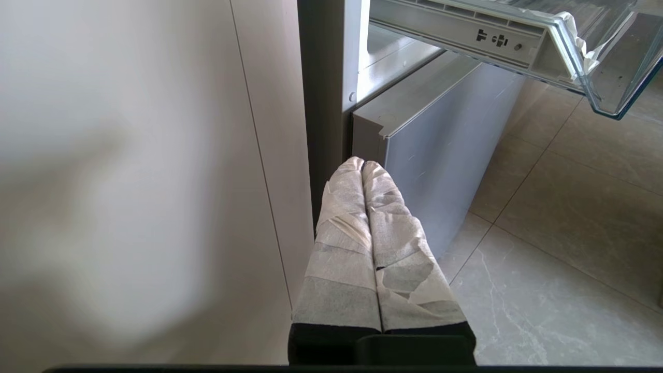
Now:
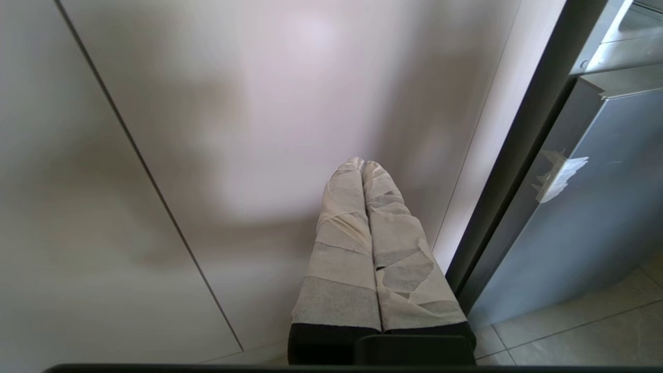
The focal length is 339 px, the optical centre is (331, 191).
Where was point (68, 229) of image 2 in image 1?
out of view
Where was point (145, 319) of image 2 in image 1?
out of view
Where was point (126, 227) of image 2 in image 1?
out of view
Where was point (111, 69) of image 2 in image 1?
out of view
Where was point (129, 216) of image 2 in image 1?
out of view
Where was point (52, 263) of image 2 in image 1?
out of view
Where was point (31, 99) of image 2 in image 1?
out of view
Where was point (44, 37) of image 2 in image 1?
out of view
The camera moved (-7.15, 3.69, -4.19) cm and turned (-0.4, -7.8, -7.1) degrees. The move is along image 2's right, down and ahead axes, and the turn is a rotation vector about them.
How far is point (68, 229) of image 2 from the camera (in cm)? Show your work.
Same point in image 1: out of view, so can't triangulate
Estimated depth ≈ 38.6 cm
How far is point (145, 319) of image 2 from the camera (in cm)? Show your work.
Same point in image 1: out of view, so can't triangulate
Estimated depth ≈ 56.0 cm
